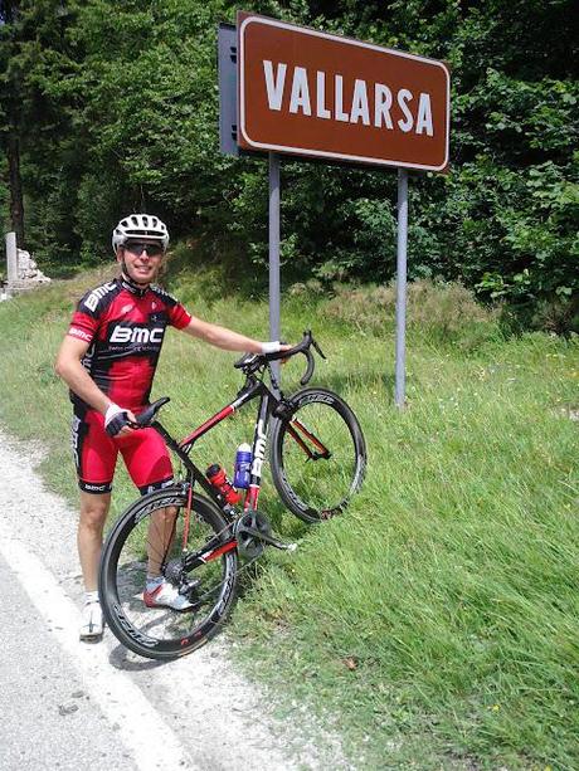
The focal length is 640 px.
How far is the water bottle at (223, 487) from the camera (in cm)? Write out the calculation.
Edges: (209, 465), (235, 504)
True size ≈ 24.0 cm
Size in the image = sqrt((235 - 209)^2 + (504 - 465)^2) = 47 px
Distance from the camera = focal length * true size / size in the image = 640 * 24.0 / 47 = 326.8 cm
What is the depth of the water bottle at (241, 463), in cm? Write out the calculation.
Edges: (244, 442), (241, 489)
True size ≈ 25.2 cm
Size in the image = sqrt((244 - 241)^2 + (489 - 442)^2) = 47 px
Distance from the camera = focal length * true size / size in the image = 640 * 25.2 / 47 = 343.1 cm
